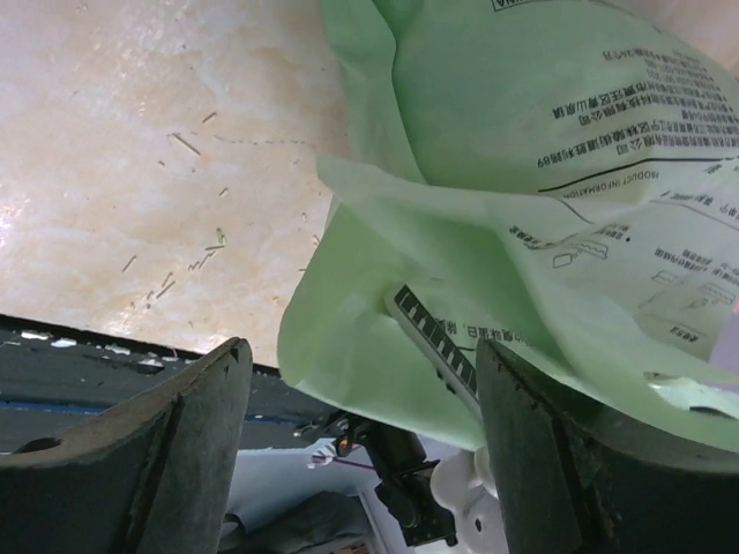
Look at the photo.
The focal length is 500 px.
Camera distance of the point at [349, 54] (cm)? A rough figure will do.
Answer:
approximately 17 centimeters
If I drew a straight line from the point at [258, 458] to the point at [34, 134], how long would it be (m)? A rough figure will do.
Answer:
approximately 0.44 meters
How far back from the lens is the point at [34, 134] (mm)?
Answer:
approximately 176 millimeters
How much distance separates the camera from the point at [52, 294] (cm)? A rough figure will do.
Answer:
approximately 24 centimeters
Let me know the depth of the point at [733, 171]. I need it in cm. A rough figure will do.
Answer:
approximately 18 centimeters
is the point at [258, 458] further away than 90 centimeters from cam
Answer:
no
